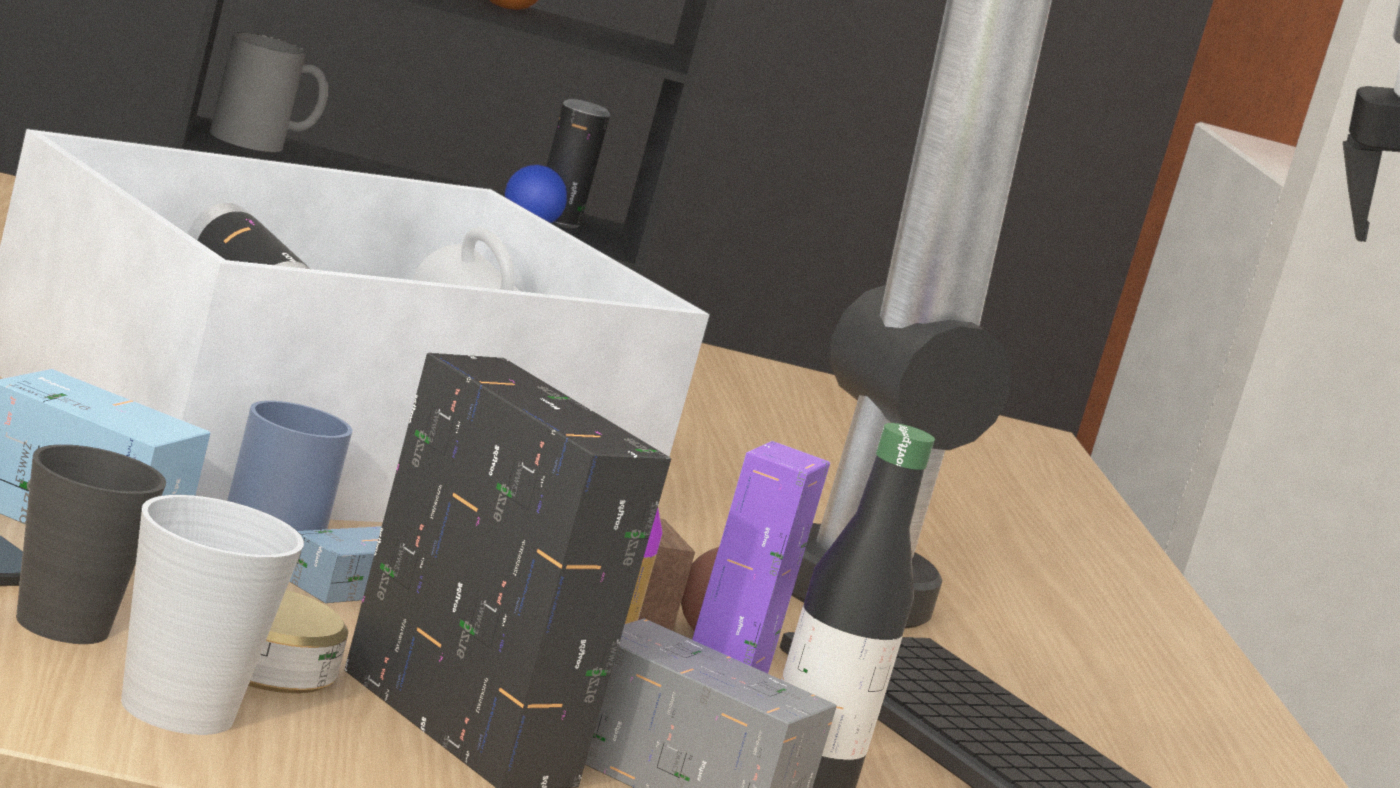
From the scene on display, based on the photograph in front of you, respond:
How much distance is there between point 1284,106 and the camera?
3831mm

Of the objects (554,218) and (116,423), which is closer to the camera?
(116,423)

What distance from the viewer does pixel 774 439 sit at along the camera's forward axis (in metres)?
2.661

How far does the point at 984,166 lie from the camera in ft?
7.080

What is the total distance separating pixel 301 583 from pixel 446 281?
44.7 cm

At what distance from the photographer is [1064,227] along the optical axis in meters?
4.832

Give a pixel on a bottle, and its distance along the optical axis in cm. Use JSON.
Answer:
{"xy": [861, 605], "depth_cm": 178.8}

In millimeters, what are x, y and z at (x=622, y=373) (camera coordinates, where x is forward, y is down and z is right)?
(2220, -14, -55)

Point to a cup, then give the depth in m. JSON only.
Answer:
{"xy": [81, 539], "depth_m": 1.746}

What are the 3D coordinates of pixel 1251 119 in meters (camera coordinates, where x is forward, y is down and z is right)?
(3.942, -0.344, 0.691)

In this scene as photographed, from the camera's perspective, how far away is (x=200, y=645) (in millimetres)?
1670

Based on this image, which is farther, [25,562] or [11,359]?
[11,359]

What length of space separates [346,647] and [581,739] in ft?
0.653

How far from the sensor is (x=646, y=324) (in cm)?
221.7

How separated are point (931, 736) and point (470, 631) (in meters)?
0.364

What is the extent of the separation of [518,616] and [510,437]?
3.90 inches

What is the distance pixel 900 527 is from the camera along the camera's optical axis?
1794mm

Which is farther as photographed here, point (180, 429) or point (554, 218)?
point (554, 218)

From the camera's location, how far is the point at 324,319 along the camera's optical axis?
205.8 centimetres
